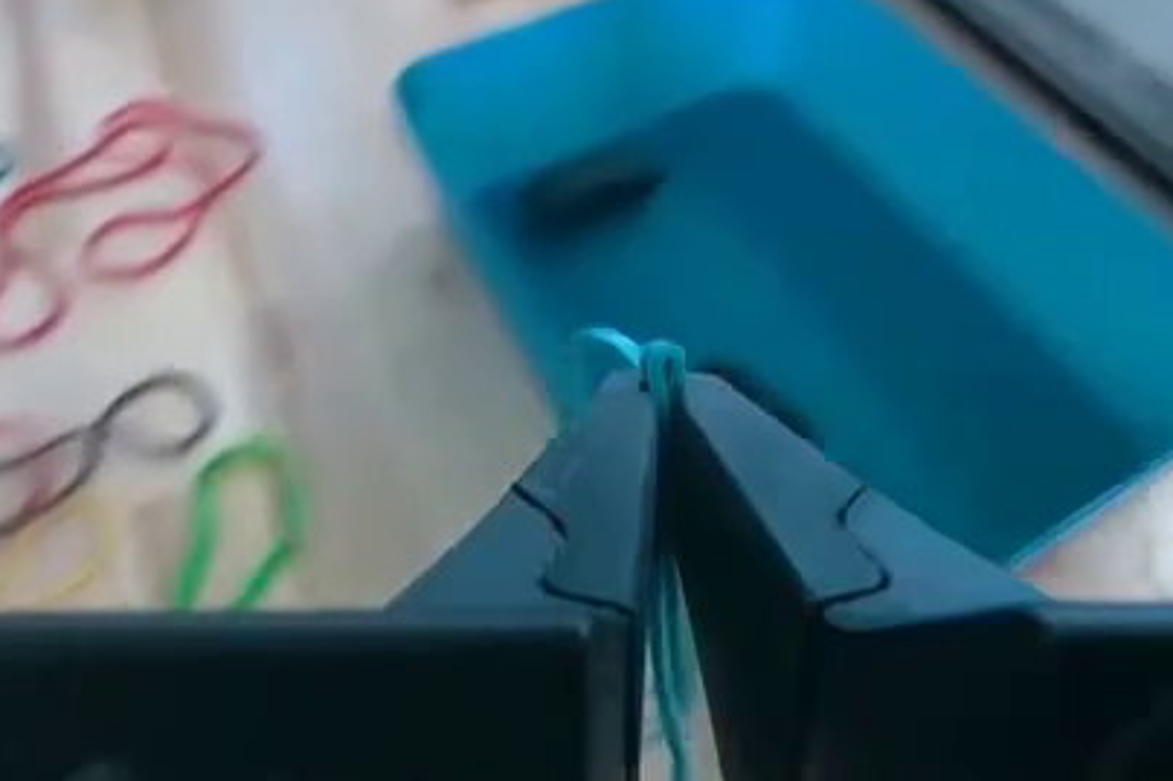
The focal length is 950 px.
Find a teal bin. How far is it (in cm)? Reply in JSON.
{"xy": [744, 181], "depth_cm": 40.2}
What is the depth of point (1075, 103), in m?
0.413
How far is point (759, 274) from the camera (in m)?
0.368
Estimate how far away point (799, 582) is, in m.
0.064
